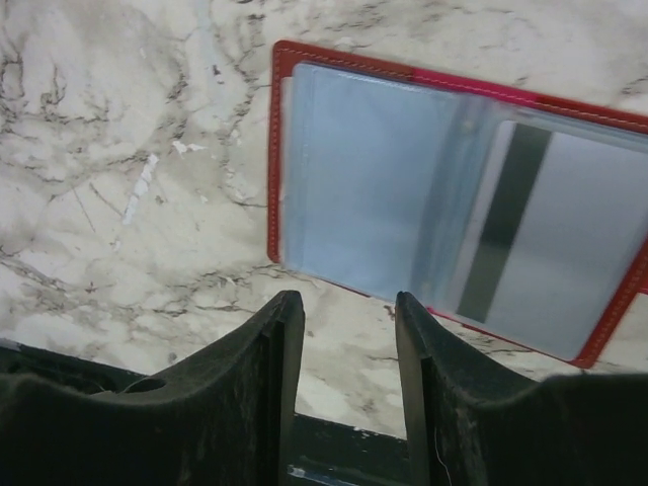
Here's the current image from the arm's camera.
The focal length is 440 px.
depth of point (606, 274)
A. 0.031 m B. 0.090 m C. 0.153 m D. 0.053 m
C
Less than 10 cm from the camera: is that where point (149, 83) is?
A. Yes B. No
B
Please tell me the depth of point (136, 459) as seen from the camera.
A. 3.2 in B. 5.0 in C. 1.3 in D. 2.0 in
D
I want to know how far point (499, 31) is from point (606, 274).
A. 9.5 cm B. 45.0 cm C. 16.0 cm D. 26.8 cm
A
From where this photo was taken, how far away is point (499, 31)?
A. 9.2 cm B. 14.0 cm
B
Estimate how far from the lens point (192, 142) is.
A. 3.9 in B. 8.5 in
B
